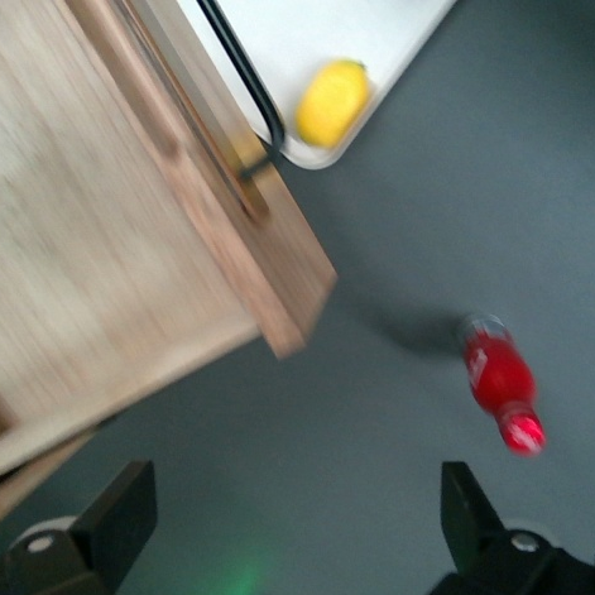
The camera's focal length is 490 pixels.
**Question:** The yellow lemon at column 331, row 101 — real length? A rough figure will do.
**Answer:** My estimate is 81 millimetres.

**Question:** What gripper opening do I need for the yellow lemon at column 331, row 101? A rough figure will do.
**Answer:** Close to 52 millimetres.

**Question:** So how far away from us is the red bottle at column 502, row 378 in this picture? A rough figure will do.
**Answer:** The red bottle at column 502, row 378 sits about 396 millimetres away.

